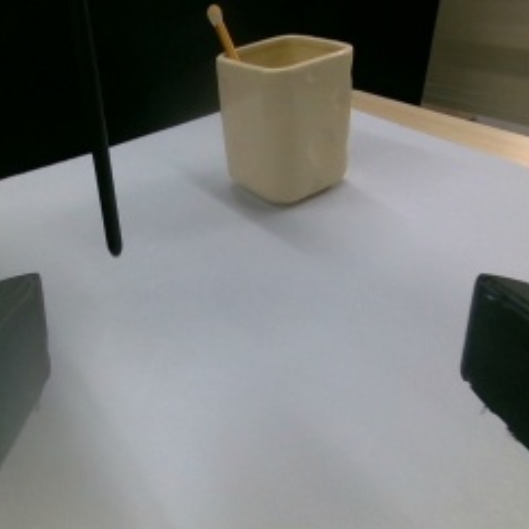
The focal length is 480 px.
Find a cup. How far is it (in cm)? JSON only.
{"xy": [283, 87], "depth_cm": 32.6}
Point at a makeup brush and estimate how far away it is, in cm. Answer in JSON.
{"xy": [228, 49], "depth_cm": 36.9}
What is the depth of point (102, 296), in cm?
32.6
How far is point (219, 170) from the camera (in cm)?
45.9
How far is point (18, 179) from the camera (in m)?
0.511
